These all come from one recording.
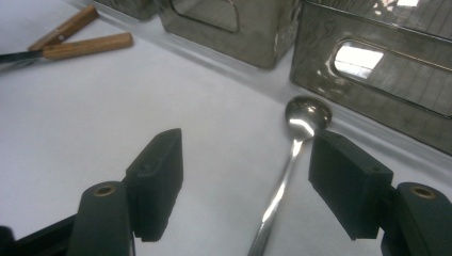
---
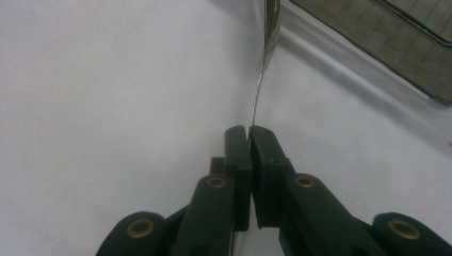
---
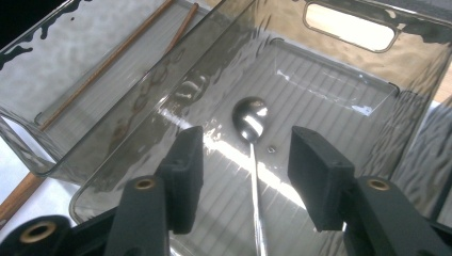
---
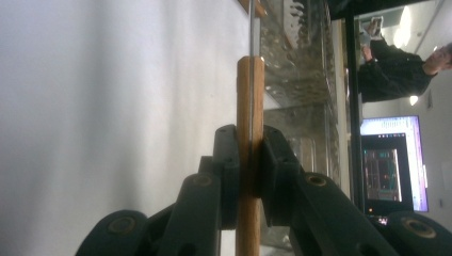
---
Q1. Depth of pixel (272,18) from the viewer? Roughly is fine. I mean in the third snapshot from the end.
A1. The camera is separated from pixel (272,18) by 5 in.

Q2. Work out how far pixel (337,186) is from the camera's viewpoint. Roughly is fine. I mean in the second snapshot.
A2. Looking through the camera, pixel (337,186) is about 5 in away.

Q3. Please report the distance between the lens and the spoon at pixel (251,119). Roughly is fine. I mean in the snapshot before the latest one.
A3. By my estimate, the spoon at pixel (251,119) is 9 in from the camera.

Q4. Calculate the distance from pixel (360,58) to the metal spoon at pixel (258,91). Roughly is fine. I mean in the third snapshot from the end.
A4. The estimated distance from the metal spoon at pixel (258,91) to pixel (360,58) is 2 in.

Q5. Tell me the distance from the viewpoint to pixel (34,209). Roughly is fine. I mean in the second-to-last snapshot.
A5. Pixel (34,209) is at a depth of 9 in.

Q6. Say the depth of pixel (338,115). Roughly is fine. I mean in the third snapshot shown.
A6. Relative to the camera, pixel (338,115) sits at a depth of 9 in.

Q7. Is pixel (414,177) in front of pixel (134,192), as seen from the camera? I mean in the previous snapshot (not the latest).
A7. No

